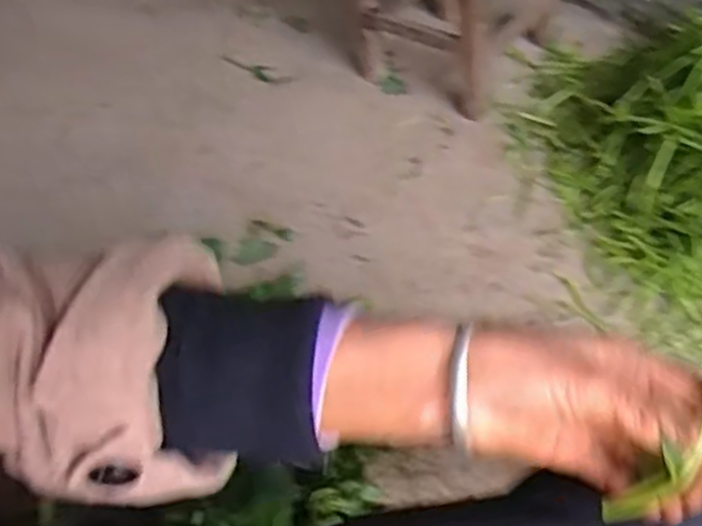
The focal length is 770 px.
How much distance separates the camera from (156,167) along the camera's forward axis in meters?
1.369

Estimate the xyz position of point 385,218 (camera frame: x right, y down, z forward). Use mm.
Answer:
(55, -68, 1163)

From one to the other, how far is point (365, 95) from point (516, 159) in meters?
0.334

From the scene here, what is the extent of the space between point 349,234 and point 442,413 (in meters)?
0.821

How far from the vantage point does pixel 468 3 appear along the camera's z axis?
1095 millimetres

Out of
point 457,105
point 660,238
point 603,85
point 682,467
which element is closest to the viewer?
point 682,467

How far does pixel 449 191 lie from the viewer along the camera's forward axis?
3.855 feet

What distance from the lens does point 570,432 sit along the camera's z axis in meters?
0.369

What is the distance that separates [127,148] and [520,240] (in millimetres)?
753

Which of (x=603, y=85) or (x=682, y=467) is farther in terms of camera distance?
(x=603, y=85)

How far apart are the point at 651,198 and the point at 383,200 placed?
415mm

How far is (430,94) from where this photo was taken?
52.84 inches

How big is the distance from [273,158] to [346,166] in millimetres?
118

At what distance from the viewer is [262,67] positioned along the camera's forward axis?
58.80 inches

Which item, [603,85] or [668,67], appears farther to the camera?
[603,85]

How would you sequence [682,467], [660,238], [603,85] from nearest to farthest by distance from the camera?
[682,467] < [660,238] < [603,85]

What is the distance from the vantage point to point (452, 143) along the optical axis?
1246 mm

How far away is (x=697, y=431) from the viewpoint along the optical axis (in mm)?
315

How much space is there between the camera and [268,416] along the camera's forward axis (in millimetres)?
361

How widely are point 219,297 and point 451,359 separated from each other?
112 millimetres

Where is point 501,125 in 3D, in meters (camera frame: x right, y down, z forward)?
(0.255, -0.232, 1.261)

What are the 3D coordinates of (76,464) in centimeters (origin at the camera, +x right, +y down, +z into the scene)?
(-11.2, 8.4, 34.4)

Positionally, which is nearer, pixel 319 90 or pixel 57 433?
pixel 57 433
